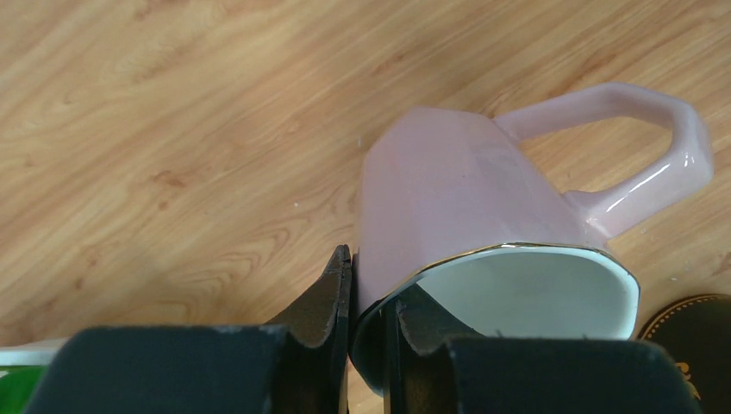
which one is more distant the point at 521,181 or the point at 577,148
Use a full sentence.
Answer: Between the point at 577,148 and the point at 521,181, the one that lies farther from the camera is the point at 577,148.
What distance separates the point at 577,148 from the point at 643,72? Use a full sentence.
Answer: Measured in 3D, the distance from the point at 577,148 to the point at 643,72 is 6.4 cm.
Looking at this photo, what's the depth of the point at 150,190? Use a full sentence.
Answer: Seen from the camera, the point at 150,190 lies at a depth of 27.8 cm.
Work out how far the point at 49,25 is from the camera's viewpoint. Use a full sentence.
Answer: In this image, the depth of the point at 49,25 is roughly 27.1 cm.
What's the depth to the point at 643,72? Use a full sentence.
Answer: The depth of the point at 643,72 is 24.4 cm.
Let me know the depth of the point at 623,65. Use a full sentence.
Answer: The point at 623,65 sits 24.5 cm from the camera.
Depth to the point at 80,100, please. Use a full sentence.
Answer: In this image, the depth of the point at 80,100 is roughly 27.5 cm.
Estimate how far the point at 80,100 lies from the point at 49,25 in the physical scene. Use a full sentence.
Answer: The 3D distance between the point at 49,25 and the point at 80,100 comes to 5.7 cm.
